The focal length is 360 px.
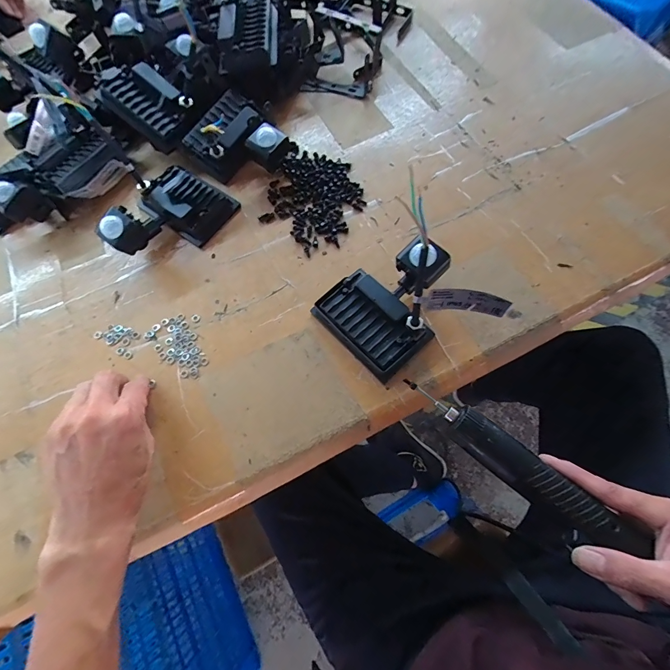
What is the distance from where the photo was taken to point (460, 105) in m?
0.474

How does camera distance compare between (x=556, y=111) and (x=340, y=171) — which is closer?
(x=340, y=171)

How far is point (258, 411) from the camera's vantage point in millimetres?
350

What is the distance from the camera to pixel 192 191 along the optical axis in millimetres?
428

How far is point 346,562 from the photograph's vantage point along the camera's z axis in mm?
465

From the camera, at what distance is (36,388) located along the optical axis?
14.57 inches

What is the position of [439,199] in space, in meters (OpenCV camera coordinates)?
(0.123, -0.160, 0.422)

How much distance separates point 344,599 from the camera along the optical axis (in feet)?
1.446

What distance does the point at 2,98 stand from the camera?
48.1 cm

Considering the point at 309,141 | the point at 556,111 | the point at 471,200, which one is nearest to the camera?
the point at 471,200

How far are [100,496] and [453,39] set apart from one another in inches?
27.26

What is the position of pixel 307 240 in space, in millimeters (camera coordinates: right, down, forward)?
(-32, -108, 412)

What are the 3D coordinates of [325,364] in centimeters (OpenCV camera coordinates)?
(-1.0, 2.9, 36.0)

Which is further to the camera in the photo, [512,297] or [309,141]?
[309,141]

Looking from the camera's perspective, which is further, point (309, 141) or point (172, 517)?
point (309, 141)

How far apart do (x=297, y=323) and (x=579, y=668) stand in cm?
39.7

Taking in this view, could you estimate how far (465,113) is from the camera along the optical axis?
46.5 cm

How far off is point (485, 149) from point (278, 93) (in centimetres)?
28.0

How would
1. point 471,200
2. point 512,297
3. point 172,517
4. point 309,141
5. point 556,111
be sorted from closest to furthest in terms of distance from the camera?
point 172,517
point 512,297
point 471,200
point 309,141
point 556,111

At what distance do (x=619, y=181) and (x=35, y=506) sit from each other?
2.308 ft

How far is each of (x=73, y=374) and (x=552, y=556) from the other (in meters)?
0.583

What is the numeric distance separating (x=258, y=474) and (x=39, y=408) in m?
0.238

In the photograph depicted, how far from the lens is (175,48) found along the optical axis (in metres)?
0.429
